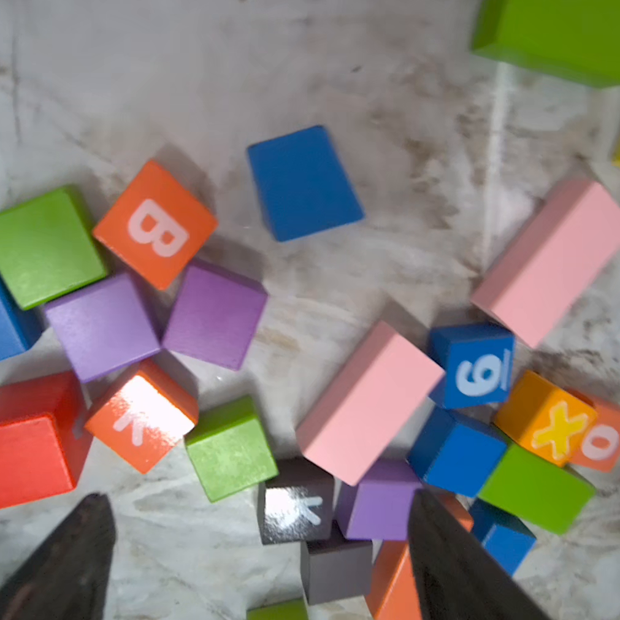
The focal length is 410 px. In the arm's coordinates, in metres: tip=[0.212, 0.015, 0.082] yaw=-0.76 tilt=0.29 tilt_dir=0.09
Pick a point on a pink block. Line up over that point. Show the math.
Pink block: pixel (552, 262)
Going straight down, the gripper lands at: (226, 366)
Error right in the image ≈ 0.128 m
Error up in the image ≈ 0.037 m
Image right, in the arm's axes = (cos(yaw), sin(yaw)) = (cos(-0.76), sin(-0.76)) = (0.725, -0.689)
Image up, in the arm's axes = (-sin(yaw), cos(yaw)) = (0.689, 0.725)
Move = error right · image right + error up · image up = 0.128 · (0.725, -0.689) + 0.037 · (0.689, 0.725) = (0.118, -0.061) m
New position = tip + move = (0.212, 0.015) + (0.118, -0.061) = (0.330, -0.046) m
Length of the move = √(0.118² + (-0.061)²) = 0.133 m
Already lined up (within 0.02 m)? 0.133 ≥ 0.02, so no
